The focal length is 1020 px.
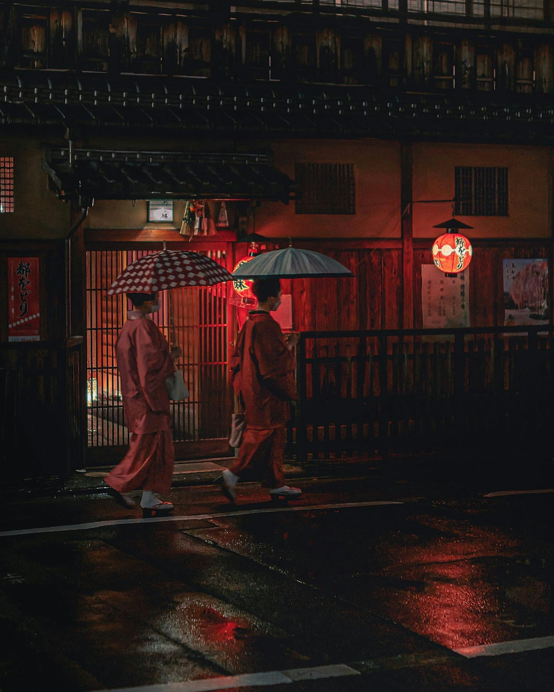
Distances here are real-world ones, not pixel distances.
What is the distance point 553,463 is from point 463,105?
19.1ft

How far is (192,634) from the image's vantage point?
6.52m

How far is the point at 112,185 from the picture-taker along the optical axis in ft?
42.6

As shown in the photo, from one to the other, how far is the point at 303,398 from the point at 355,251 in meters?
3.14

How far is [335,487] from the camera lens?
462 inches

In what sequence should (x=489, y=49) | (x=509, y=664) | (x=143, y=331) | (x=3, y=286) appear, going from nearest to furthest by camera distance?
(x=509, y=664) < (x=143, y=331) < (x=3, y=286) < (x=489, y=49)

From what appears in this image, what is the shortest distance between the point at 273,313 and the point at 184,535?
6.02 metres

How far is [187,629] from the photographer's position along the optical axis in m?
6.60

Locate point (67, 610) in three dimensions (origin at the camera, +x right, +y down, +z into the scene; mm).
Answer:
(-1446, 1827, 7035)

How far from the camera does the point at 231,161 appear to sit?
14172 millimetres

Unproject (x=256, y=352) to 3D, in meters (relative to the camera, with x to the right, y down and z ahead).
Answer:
(-0.22, 0.07, 10.84)

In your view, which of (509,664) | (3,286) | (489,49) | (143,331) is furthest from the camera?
(489,49)

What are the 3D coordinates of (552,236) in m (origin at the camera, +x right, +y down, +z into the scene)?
(4.49, -1.78, 16.62)

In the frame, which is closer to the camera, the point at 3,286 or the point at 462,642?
the point at 462,642

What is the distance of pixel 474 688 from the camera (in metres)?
5.59

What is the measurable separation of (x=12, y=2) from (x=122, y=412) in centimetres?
574

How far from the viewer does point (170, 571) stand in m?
8.01

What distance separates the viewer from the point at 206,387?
1450 centimetres

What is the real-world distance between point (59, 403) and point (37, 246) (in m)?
2.72

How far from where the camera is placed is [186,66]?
47.6ft

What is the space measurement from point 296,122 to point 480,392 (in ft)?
15.2

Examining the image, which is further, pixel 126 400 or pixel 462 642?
pixel 126 400

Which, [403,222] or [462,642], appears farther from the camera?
[403,222]
